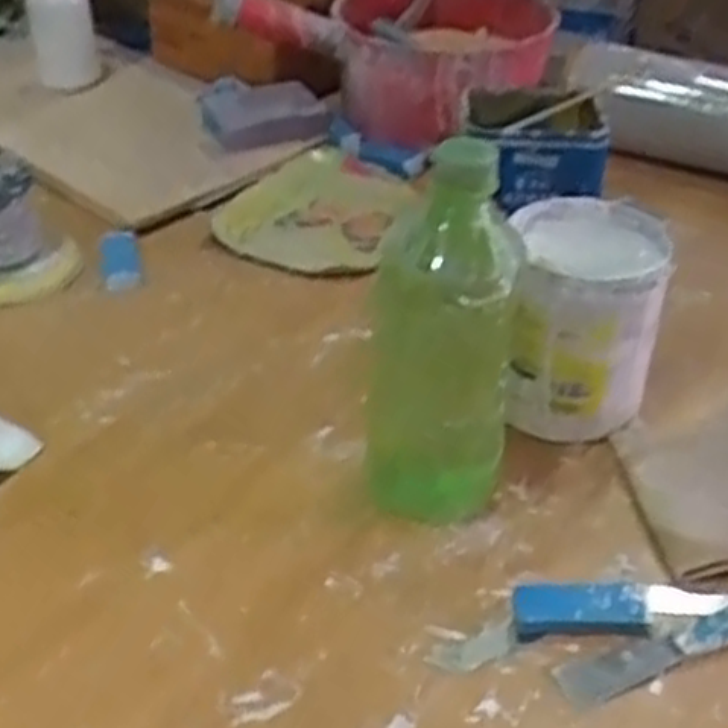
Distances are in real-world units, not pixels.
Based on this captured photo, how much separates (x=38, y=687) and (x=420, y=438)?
234 mm

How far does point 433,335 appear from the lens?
56.5 cm

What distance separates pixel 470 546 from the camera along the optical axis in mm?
625

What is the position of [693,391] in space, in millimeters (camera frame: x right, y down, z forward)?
(212, 18, 735)

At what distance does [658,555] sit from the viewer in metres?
0.62

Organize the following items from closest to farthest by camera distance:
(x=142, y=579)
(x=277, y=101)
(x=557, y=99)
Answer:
(x=142, y=579)
(x=557, y=99)
(x=277, y=101)

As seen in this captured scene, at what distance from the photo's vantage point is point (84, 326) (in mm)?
774

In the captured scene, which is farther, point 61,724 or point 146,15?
point 146,15

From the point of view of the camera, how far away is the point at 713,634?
1.882 ft

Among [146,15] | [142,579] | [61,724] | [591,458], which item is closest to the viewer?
[61,724]

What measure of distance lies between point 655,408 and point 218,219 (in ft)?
1.22

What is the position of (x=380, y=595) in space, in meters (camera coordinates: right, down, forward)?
(0.009, 0.123, 0.599)

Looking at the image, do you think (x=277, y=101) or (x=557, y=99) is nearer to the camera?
(x=557, y=99)

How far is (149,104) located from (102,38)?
7.89 inches

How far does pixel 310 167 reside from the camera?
0.95 metres

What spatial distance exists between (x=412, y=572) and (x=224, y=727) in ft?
0.45

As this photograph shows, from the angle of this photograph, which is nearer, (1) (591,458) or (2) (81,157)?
(1) (591,458)

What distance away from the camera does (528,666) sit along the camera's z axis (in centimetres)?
56.1

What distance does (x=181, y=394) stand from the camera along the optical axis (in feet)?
2.37

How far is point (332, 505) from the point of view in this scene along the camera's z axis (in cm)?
65.0

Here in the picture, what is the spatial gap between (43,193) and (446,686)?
0.56 meters

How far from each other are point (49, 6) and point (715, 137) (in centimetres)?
59.9

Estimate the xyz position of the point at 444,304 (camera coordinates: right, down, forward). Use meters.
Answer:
(0.039, -0.029, 0.553)
